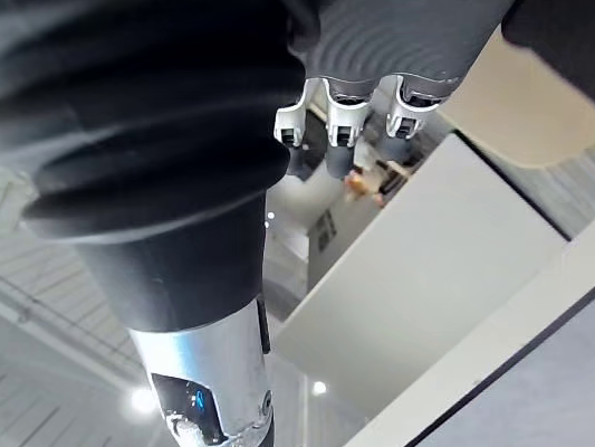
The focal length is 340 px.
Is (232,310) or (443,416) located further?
(443,416)

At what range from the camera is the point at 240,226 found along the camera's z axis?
63mm

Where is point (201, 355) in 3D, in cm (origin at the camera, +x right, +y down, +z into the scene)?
(-1.9, 2.6, 6.4)

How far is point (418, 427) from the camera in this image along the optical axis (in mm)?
483

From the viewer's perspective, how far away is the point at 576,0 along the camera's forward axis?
88 millimetres

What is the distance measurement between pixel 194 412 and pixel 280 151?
56 millimetres

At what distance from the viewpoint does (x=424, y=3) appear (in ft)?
0.251

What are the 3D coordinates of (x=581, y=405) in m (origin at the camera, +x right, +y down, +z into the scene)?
(0.410, 0.263, 0.486)

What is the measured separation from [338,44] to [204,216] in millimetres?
57

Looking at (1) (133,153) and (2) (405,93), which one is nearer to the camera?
(1) (133,153)

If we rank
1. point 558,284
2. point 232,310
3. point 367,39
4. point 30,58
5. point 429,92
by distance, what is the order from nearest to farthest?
point 30,58 → point 232,310 → point 367,39 → point 429,92 → point 558,284

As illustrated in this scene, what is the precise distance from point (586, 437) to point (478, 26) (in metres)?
0.682

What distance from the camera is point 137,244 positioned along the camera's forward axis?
0.055m

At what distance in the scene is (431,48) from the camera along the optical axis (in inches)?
3.59

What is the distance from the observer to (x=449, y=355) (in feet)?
1.643

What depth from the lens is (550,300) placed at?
0.451 metres

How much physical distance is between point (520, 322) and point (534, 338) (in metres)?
0.024

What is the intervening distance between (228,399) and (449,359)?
0.517m

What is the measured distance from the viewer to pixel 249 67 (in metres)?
0.055

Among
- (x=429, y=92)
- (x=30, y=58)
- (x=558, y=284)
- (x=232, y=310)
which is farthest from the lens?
(x=558, y=284)

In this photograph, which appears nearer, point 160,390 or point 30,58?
point 30,58

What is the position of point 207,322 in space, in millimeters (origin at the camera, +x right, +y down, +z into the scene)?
(-17, 19, 63)
